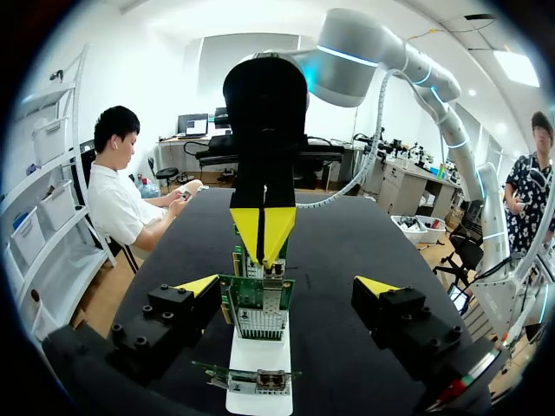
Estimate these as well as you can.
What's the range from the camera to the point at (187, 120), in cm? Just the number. 230.8
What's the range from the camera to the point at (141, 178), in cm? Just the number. 150.7
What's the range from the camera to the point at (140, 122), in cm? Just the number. 162.9
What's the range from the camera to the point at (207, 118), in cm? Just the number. 233.6
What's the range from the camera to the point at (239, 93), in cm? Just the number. 12.2
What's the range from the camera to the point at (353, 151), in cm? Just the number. 253.6
